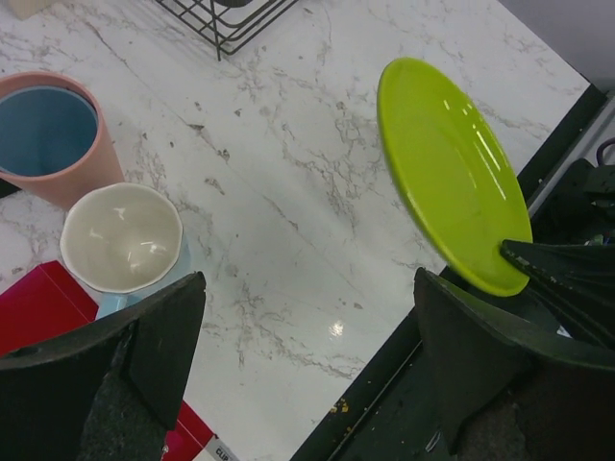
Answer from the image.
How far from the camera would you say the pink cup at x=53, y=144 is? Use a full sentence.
The distance from the camera to the pink cup at x=53, y=144 is 326 millimetres.

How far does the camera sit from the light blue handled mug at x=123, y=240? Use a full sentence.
The light blue handled mug at x=123, y=240 lies at roughly 361 millimetres from the camera.

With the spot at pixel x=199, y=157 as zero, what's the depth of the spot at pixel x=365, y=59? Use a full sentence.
The spot at pixel x=365, y=59 sits deeper in the scene than the spot at pixel x=199, y=157, by 87 millimetres.

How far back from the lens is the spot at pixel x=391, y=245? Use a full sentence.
The camera depth at the spot at pixel x=391, y=245 is 433 millimetres.

